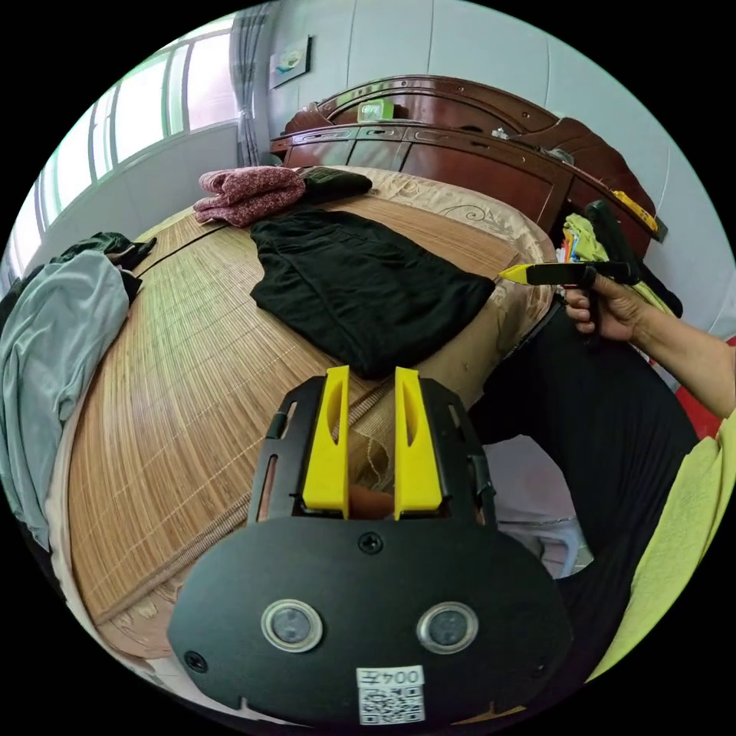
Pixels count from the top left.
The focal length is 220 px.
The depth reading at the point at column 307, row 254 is 383mm.
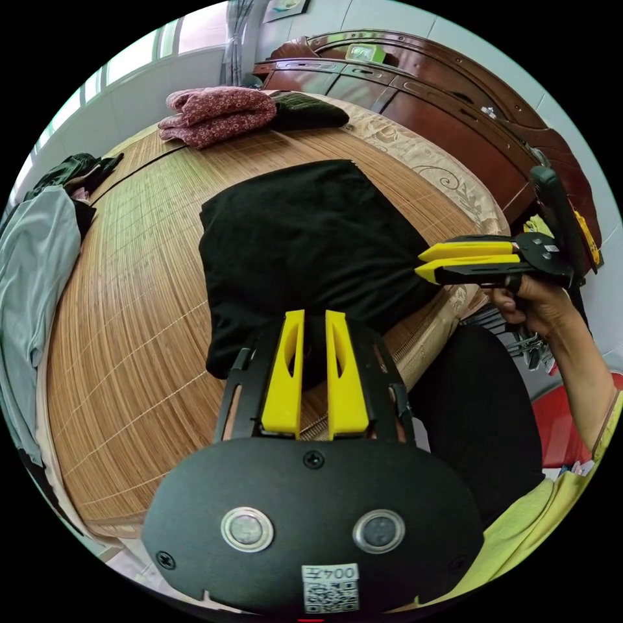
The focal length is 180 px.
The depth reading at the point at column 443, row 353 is 269mm.
